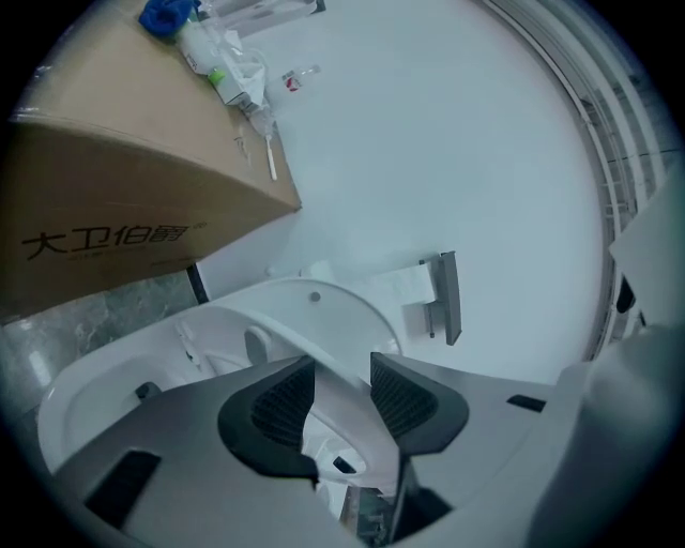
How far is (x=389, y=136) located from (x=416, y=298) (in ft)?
1.538

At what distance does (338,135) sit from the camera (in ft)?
1.273

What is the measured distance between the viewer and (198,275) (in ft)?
1.802

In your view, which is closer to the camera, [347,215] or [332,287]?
[332,287]

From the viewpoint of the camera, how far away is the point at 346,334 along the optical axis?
0.221 metres

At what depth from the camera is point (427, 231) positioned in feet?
1.389

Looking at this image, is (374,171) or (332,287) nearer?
(332,287)

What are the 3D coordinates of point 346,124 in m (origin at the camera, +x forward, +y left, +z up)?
(0.377, -0.009, 0.447)

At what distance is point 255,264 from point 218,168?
38.8 cm

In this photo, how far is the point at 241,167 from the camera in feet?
0.687

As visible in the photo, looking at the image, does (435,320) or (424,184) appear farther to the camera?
(435,320)

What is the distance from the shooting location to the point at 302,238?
1.541 ft

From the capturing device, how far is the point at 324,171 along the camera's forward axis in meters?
0.418

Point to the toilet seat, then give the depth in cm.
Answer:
(333,316), 22.0 cm

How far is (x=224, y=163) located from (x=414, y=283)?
0.461m

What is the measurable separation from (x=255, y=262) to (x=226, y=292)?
198mm

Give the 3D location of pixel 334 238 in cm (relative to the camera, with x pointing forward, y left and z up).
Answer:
(45.8, 2.5, 10.6)

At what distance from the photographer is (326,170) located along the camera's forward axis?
0.417 metres
